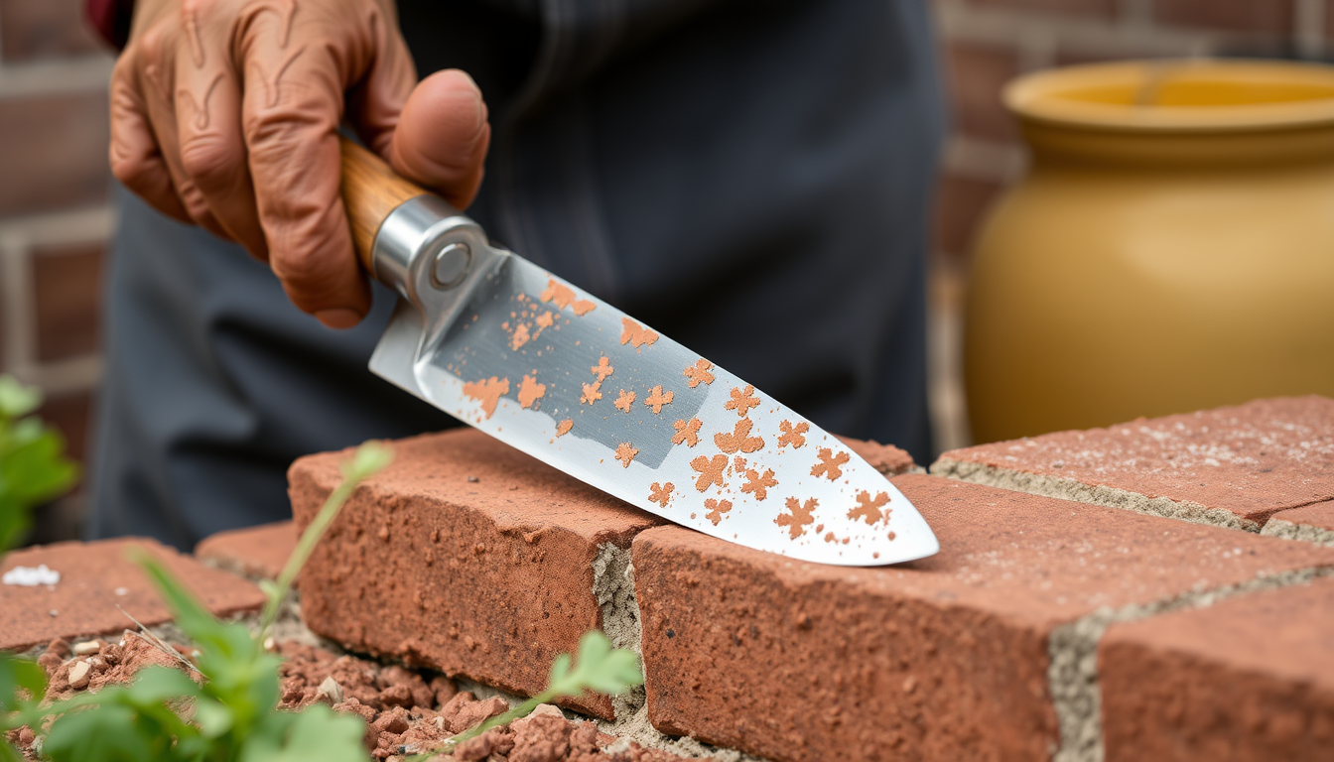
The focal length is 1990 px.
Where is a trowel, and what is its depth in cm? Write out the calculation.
Location: (607, 391)
Edge pixels: (343, 199), (927, 556)
Size in pixels = sqrt((927 - 343)^2 + (556 - 199)^2) = 684 px
True size ≈ 20.4 cm
Depth = focal length * true size / size in pixels = 1990 * 20.4 / 684 = 59.4 cm
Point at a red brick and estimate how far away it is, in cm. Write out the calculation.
Location: (462, 560)
Edge pixels: (299, 527), (659, 522)
Size in pixels = sqrt((659 - 299)^2 + (527 - 522)^2) = 360 px
True size ≈ 10.9 cm
Depth = focal length * true size / size in pixels = 1990 * 10.9 / 360 = 60.3 cm
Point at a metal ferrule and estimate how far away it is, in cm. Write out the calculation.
Location: (421, 258)
Edge pixels: (417, 196), (446, 327)
Size in pixels = sqrt((446 - 417)^2 + (327 - 196)^2) = 134 px
True size ≈ 4.2 cm
Depth = focal length * true size / size in pixels = 1990 * 4.2 / 134 = 62.4 cm
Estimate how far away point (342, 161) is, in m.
0.650
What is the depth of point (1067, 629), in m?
0.482
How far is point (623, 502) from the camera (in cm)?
59.3
